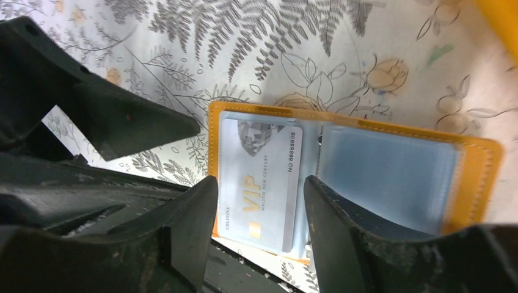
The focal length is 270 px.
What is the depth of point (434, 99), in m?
0.129
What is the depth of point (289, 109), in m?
0.161
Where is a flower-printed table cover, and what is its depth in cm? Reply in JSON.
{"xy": [398, 61], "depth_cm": 13.2}
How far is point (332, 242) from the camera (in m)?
0.092
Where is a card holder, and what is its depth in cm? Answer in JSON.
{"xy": [414, 173], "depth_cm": 13.4}
